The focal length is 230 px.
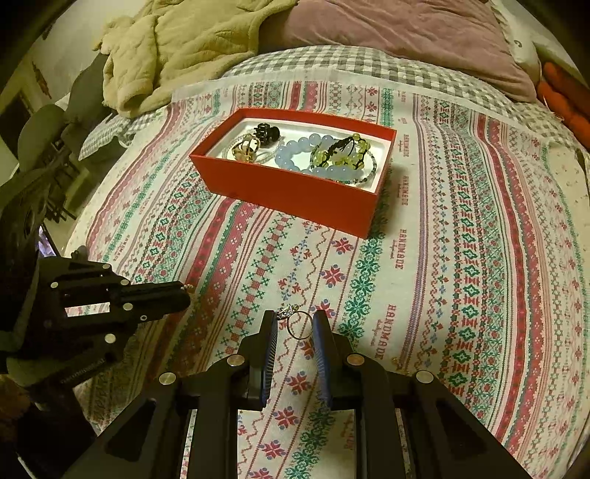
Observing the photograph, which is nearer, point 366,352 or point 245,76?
point 366,352

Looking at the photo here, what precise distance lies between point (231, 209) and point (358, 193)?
0.433 feet

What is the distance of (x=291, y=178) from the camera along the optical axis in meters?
0.162

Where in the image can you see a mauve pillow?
(405, 33)

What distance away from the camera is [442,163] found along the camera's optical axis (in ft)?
0.667

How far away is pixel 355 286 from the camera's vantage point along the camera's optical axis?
167mm

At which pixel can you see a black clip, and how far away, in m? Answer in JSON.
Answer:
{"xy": [267, 131], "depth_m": 0.199}

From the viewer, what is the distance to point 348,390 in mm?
68

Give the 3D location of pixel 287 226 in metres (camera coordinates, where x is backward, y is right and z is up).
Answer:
(-0.201, -0.007, 0.029)

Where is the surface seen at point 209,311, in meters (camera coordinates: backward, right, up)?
(-0.179, -0.073, -0.045)

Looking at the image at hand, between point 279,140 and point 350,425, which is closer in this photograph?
point 350,425

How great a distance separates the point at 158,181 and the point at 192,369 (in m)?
0.255

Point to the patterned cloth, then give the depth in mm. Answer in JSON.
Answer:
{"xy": [460, 258], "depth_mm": 158}

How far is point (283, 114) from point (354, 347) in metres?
0.232

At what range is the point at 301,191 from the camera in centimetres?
17.1

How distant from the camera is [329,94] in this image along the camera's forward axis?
28.6 centimetres

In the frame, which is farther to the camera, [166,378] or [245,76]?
[245,76]

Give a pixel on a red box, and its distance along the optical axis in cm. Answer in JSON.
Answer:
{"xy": [295, 195], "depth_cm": 17.8}

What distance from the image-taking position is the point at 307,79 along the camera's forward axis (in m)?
0.292

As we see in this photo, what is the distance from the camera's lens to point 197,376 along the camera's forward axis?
0.072 m

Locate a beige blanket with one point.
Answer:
(192, 40)

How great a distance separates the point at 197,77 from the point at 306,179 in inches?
18.38

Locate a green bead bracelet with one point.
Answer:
[342,151]
